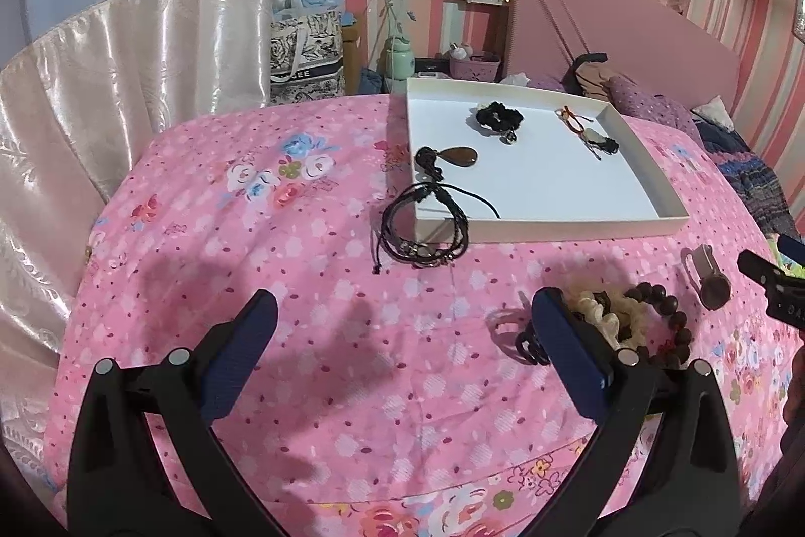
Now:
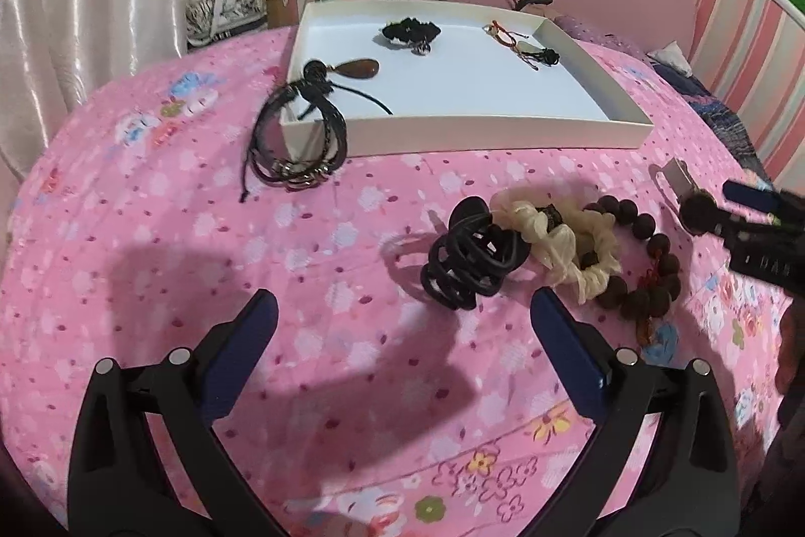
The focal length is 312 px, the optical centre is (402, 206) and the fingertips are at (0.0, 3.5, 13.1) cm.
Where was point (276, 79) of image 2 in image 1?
[387, 155]
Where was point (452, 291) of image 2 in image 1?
[536, 353]
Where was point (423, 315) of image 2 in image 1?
[513, 367]
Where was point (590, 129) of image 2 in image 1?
[638, 225]
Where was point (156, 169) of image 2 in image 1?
[290, 233]
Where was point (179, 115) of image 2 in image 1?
[298, 177]
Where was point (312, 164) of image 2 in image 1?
[441, 253]
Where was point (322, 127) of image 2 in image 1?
[450, 225]
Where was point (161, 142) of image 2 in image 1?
[284, 203]
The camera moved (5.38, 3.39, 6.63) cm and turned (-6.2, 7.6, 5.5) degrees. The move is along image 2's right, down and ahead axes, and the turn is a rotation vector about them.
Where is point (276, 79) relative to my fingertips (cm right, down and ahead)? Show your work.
In image 1: (387, 155)
Lens distortion: too large to triangulate
Depth ≈ 26.9 cm
Right of the camera ≈ -12.4 cm
Down from the camera ≈ -12.4 cm
From the fingertips = (right, down, depth) - fingertips = (-12.4, -12.4, 26.9) - (0.0, 3.5, 13.1) = (-12.4, -15.9, 13.8) cm
Between the fingers? no
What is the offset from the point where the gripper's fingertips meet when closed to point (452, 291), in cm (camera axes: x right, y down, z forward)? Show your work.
In image 1: (536, 353)
Lens distortion: too large to triangulate
Depth ≈ 14.8 cm
Right of the camera ≈ 2.5 cm
Down from the camera ≈ 4.2 cm
From the fingertips = (right, down, depth) - fingertips = (2.5, 4.2, 14.8) - (0.0, 3.5, 13.1) = (2.5, 0.7, 1.7) cm
Between the fingers? maybe
